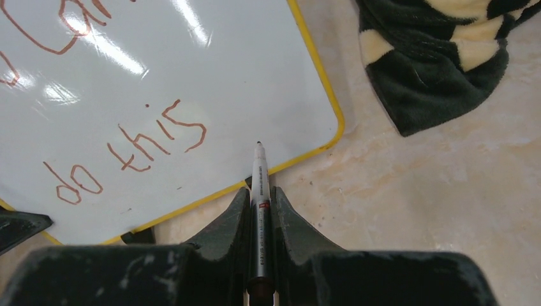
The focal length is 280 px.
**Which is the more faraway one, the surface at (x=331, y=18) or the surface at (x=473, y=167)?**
the surface at (x=331, y=18)

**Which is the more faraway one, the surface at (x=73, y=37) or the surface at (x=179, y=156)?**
the surface at (x=179, y=156)

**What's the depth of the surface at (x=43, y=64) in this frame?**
8.4 in

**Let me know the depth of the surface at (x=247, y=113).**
9.4 in

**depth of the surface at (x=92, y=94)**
8.9 in

